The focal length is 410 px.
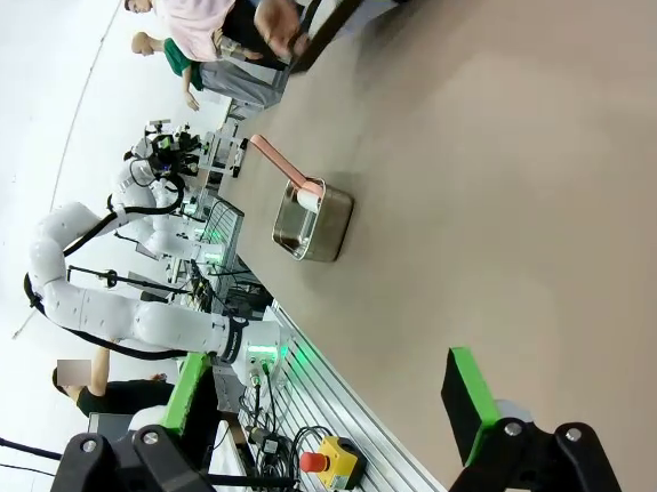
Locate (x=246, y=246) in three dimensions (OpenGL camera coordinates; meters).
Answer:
(-0.224, 0.000, -1.115)

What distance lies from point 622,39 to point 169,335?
3.363 ft

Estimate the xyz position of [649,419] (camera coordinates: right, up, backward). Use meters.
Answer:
(0.204, -0.110, -0.190)

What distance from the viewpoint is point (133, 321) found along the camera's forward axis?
937 mm

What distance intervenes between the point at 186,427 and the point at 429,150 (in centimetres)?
44.2

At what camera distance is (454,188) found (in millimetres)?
425

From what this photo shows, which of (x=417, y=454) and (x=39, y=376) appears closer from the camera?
(x=417, y=454)

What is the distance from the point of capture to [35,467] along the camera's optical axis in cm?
195.8

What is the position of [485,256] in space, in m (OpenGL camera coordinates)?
(0.144, -0.009, -0.365)

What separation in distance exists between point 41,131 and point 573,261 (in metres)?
4.526

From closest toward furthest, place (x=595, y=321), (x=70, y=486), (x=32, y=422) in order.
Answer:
(x=70, y=486)
(x=595, y=321)
(x=32, y=422)

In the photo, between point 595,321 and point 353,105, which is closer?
point 595,321

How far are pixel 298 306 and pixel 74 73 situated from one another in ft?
13.243

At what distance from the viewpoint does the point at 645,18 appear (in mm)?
234

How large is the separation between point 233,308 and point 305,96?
4.928 ft

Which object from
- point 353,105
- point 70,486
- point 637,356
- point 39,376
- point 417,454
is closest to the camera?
point 70,486

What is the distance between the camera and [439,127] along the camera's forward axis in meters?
0.470

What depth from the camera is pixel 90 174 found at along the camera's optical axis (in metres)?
3.709

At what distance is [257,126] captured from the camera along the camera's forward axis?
238.9 centimetres

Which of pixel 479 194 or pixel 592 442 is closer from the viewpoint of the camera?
pixel 592 442

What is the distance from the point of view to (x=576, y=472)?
72mm

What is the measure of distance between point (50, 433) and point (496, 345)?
10.742 feet

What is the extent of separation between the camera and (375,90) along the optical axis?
25.49 inches
